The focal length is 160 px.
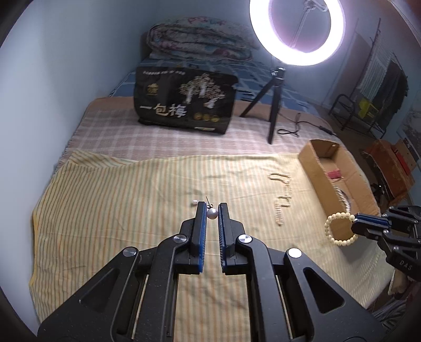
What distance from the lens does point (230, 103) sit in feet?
1.126

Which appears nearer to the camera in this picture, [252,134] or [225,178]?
[225,178]

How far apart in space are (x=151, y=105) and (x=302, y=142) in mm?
446

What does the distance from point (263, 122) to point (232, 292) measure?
459mm

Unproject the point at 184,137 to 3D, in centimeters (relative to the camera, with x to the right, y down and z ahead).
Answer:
(-6.2, -6.6, 36.7)

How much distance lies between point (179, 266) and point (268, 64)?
1.845m

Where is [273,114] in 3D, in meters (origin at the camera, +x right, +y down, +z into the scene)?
(0.165, -0.133, 0.389)

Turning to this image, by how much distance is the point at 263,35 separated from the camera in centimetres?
23.5

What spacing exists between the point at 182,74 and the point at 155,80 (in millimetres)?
62

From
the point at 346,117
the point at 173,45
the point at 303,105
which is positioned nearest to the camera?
the point at 303,105

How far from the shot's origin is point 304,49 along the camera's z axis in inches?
10.15

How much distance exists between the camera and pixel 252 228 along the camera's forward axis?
25.2cm

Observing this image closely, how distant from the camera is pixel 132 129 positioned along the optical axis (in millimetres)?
356

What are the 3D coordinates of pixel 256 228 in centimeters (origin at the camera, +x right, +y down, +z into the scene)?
(7.8, 10.7, 25.4)

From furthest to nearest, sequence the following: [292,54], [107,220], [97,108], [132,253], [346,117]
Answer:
[346,117]
[97,108]
[292,54]
[107,220]
[132,253]

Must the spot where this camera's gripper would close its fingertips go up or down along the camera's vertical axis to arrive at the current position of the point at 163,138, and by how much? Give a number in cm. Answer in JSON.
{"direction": "up", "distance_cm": 9.7}

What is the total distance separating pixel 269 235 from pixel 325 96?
232.7cm

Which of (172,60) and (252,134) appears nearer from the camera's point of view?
(252,134)

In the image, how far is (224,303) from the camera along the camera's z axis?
0.169 m

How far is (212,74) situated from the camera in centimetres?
30.9

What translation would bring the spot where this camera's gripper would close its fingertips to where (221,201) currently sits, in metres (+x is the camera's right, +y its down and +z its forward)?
(0.019, 0.027, 0.149)

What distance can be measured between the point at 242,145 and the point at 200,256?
33.8cm

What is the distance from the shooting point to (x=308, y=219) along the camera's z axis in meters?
0.275

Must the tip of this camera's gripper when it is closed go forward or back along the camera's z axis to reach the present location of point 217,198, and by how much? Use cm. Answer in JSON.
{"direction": "forward", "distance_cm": 15.1}

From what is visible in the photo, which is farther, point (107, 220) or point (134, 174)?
point (134, 174)

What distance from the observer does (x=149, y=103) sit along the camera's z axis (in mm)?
335

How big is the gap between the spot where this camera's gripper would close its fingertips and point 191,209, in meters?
0.138
